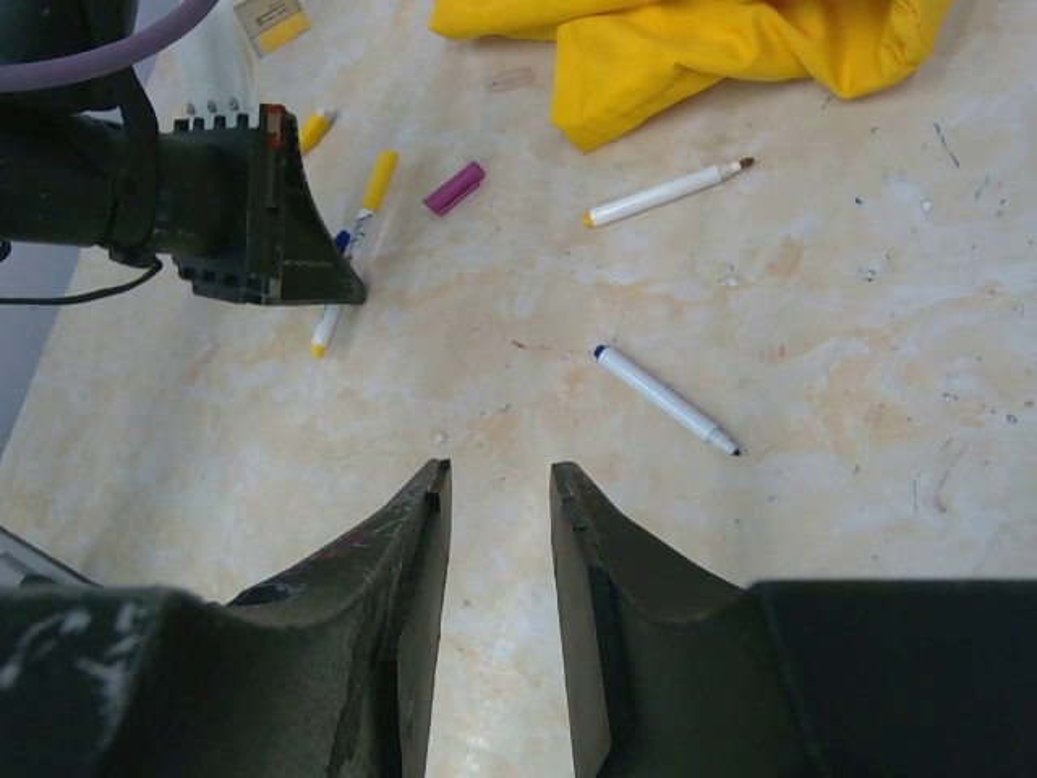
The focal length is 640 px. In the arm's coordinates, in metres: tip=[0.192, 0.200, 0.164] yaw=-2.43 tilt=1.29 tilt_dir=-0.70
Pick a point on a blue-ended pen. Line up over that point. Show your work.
Blue-ended pen: at (665, 397)
Going straight down, the gripper lands at: (683, 554)
Gap right in the picture ≈ 0.001 m
Gap up in the picture ≈ 0.067 m
Picture right, in the arm's axes = (cos(yaw), sin(yaw)) = (cos(-2.43), sin(-2.43)) = (-0.757, -0.653)
Picture up, in the arm's axes = (-sin(yaw), cos(yaw)) = (0.653, -0.757)
Move = gap right × picture right + gap up × picture up = 0.001 × (-0.757, -0.653) + 0.067 × (0.653, -0.757) = (0.043, -0.051) m
Target = tip + move = (0.192, 0.200) + (0.043, -0.051) = (0.235, 0.149) m
Length of the move = √(0.043² + (-0.051)²) = 0.067 m
Lined up to begin with (within 0.02 m)? 0.067 ≥ 0.02, so no
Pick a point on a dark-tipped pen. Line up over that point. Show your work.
Dark-tipped pen: at (668, 192)
Going straight down, the gripper lands at: (683, 554)
Gap right in the picture ≈ 0.015 m (as if seen from straight overhead; perspective puts the point's pixel left of the landing spot)
Gap up in the picture ≈ 0.173 m
Picture right, in the arm's axes = (cos(yaw), sin(yaw)) = (cos(-2.43), sin(-2.43)) = (-0.757, -0.653)
Picture up, in the arm's axes = (-sin(yaw), cos(yaw)) = (0.653, -0.757)
Move = gap right × picture right + gap up × picture up = 0.015 × (-0.757, -0.653) + 0.173 × (0.653, -0.757) = (0.102, -0.141) m
Target = tip + move = (0.192, 0.200) + (0.102, -0.141) = (0.294, 0.059) m
Length of the move = √(0.102² + (-0.141)²) = 0.174 m
Lined up to begin with (within 0.02 m)? 0.174 ≥ 0.02, so no
